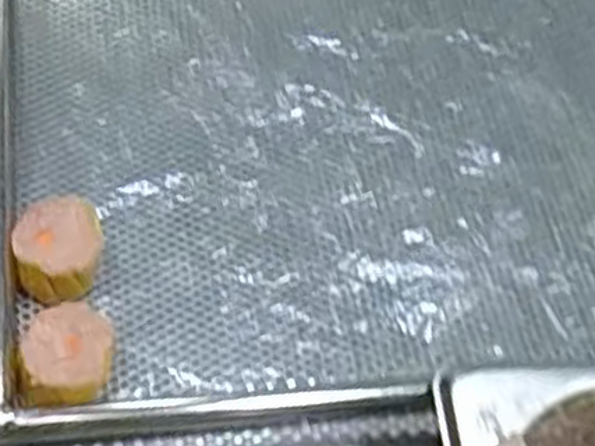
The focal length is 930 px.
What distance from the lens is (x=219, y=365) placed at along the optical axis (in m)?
0.388

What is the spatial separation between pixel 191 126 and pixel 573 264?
7.32 inches

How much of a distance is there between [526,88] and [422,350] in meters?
0.166

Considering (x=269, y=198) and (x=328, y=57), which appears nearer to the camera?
(x=269, y=198)

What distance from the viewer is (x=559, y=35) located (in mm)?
518

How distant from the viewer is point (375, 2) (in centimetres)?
51.0

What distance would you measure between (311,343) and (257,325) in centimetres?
2.4

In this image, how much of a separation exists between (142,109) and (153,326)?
116 millimetres

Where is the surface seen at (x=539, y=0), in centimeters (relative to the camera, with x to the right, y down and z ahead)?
(12.8, -12.1, 53.0)

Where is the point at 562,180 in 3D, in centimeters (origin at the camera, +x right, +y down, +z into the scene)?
(12.4, -2.0, 46.9)

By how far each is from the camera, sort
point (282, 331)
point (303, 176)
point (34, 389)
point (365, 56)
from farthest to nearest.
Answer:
1. point (365, 56)
2. point (303, 176)
3. point (282, 331)
4. point (34, 389)

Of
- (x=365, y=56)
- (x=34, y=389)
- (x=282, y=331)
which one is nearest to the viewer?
(x=34, y=389)

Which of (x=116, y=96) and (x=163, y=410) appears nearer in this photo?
(x=163, y=410)

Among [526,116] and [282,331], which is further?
[526,116]

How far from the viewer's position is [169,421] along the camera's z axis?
0.354 meters

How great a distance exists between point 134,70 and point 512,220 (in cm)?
19.5

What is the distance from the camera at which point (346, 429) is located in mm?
423

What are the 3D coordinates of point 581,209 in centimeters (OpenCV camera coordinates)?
(13.0, -0.6, 46.2)

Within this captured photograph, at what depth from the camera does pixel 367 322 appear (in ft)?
1.344

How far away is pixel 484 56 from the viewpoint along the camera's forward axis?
0.505 m

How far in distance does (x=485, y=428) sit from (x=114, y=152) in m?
0.203

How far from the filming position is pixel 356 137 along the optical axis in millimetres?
460

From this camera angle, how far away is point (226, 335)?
1.300ft
